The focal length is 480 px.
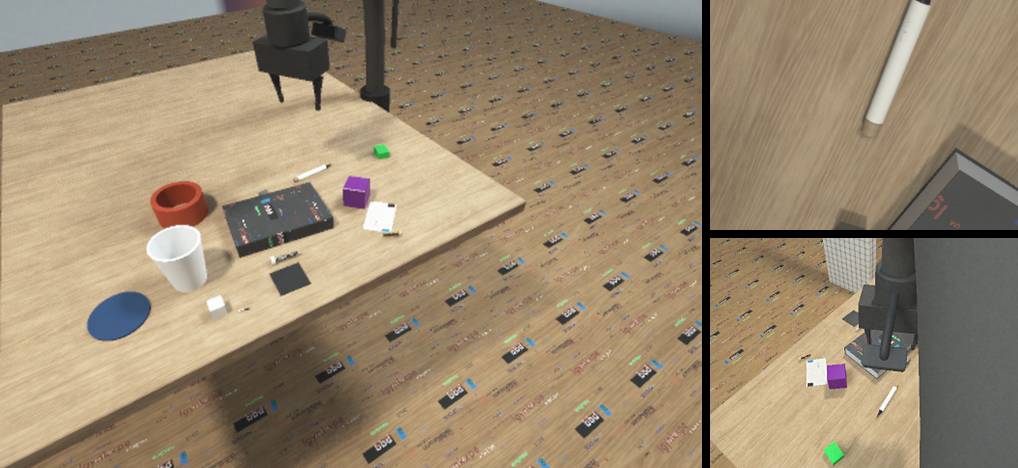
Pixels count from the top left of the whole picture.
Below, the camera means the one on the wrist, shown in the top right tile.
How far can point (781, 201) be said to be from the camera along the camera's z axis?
1.050 feet

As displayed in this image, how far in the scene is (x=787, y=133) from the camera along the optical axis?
299 mm

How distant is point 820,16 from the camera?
26.9 centimetres

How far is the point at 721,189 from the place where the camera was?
32.0 cm

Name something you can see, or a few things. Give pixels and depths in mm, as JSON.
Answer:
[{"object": "pen", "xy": [899, 56], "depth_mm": 263}]

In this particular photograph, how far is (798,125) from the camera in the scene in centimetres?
29.7

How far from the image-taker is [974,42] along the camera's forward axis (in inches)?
10.52

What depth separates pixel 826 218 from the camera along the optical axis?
0.322 metres

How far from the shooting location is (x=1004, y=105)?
0.280 m
